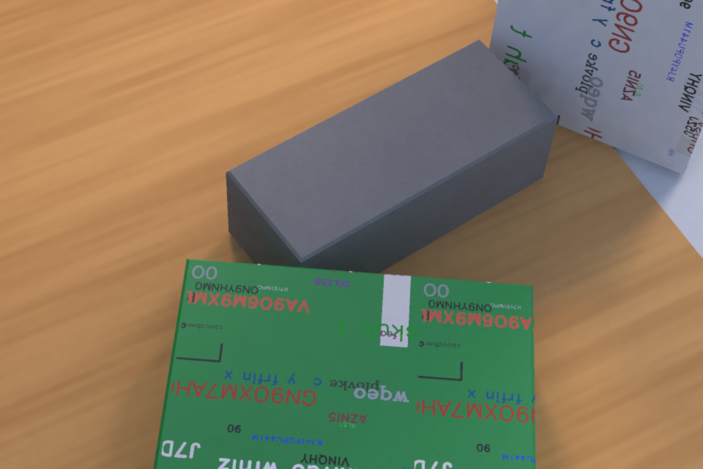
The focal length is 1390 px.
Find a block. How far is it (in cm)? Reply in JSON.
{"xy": [393, 168], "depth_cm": 34.8}
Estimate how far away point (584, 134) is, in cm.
39.1
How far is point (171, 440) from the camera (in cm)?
30.2
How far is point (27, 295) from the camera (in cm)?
35.4
